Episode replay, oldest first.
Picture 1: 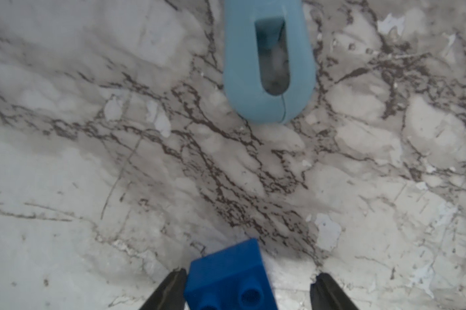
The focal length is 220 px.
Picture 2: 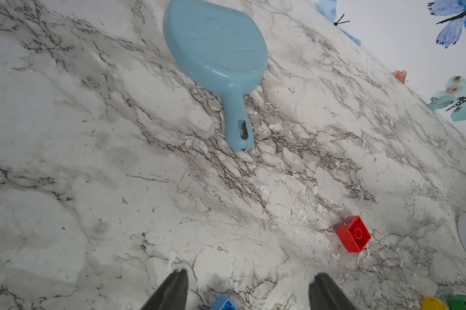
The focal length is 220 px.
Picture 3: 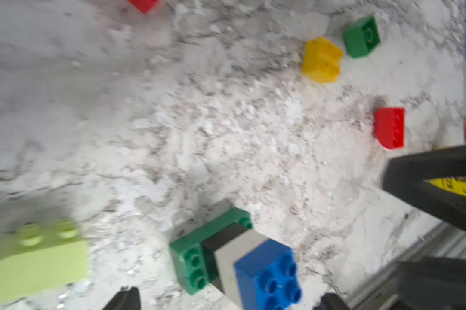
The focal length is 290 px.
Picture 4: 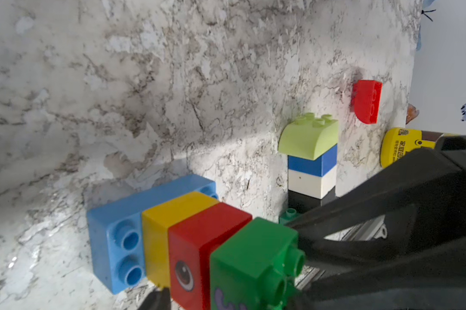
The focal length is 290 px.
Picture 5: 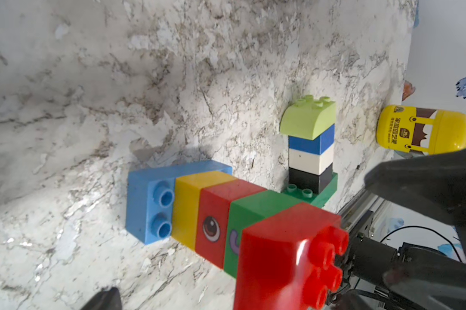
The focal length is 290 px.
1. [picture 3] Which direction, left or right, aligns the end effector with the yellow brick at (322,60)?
right
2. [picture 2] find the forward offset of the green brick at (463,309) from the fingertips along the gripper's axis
about 13.9 centimeters
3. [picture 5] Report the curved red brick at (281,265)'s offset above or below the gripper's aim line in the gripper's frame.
0.5 centimeters up
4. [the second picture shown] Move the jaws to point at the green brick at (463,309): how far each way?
32.7 centimeters right, 25.9 centimeters down
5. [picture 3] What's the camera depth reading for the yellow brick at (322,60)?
about 26.8 centimeters
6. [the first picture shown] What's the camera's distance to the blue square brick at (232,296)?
about 8.2 centimeters
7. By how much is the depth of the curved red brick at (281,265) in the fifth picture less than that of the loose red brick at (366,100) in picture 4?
23.8 centimeters
